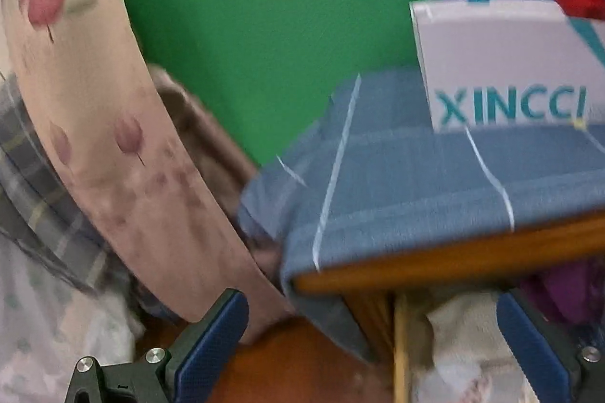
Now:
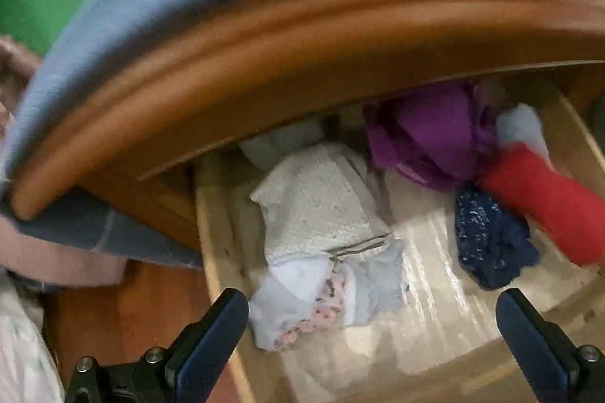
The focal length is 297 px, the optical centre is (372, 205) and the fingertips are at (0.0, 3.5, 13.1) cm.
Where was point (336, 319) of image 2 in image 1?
out of view
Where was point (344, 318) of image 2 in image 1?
out of view
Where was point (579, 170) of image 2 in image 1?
out of view
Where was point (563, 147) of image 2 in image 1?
out of view
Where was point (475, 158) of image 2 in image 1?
[586, 309]
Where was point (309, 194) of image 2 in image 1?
[474, 322]
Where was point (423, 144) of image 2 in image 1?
[554, 297]
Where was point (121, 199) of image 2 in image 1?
[353, 300]
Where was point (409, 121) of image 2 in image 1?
[548, 280]
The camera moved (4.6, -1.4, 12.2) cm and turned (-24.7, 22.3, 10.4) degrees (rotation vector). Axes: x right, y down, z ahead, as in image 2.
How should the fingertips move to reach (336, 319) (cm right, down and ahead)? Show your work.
Same point in image 1: out of view, so can't triangulate
Depth by eye ≈ 23.1 cm
Right of the camera ≈ -3.0 cm
Down from the camera ≈ 9.4 cm
Offset = (right, down, depth) − fingertips = (-3.0, 9.4, 23.1) − (0.0, 3.5, 13.1) = (-3.0, 5.9, 10.0) cm
Would closing now pinch that exact spot? no
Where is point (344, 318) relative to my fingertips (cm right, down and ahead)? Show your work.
Same point in image 1: out of view, so can't triangulate
Depth by eye ≈ 23.6 cm
Right of the camera ≈ -2.4 cm
Down from the camera ≈ 9.5 cm
Offset = (right, down, depth) − fingertips = (-2.4, 9.5, 23.6) − (0.0, 3.5, 13.1) = (-2.4, 6.0, 10.5) cm
Would closing now pinch that exact spot? no
